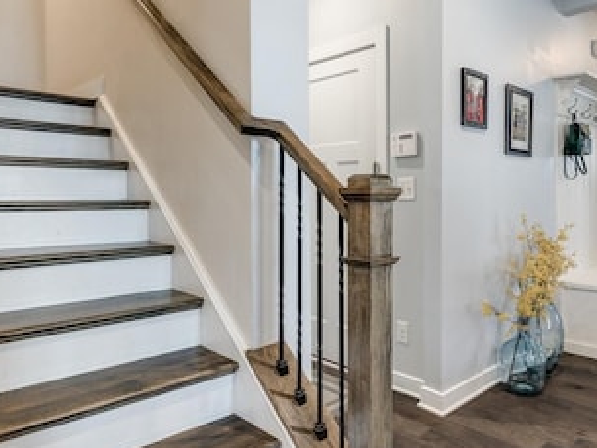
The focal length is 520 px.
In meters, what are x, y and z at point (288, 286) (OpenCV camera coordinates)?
(-0.02, 0.21, 1.80)

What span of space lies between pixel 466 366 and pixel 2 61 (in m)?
3.31

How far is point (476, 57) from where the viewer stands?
261 centimetres

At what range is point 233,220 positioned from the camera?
1824mm

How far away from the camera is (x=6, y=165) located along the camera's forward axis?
2.19 m

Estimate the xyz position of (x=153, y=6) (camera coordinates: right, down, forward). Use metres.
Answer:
(-0.58, -0.91, 2.23)

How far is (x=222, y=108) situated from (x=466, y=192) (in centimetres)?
142

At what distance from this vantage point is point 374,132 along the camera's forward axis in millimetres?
2866

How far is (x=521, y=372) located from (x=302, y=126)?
190cm

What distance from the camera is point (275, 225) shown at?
1.78m

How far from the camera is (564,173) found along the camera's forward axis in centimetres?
334

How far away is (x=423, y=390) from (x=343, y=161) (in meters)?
1.39

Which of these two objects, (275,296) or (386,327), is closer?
(386,327)

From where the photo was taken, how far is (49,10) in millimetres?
3476

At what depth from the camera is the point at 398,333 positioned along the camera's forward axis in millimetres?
2750

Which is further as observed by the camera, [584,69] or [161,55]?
[584,69]

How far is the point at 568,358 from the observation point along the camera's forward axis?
10.2 ft

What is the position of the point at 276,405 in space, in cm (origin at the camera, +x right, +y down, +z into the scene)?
(-5, 53, 159)

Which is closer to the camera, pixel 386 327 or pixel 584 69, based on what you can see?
pixel 386 327

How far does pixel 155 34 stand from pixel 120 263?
960 mm

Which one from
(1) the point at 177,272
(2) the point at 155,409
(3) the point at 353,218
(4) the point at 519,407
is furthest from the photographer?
(4) the point at 519,407

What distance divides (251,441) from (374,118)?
6.11 feet

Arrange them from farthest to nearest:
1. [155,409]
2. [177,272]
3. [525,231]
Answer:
[525,231], [177,272], [155,409]
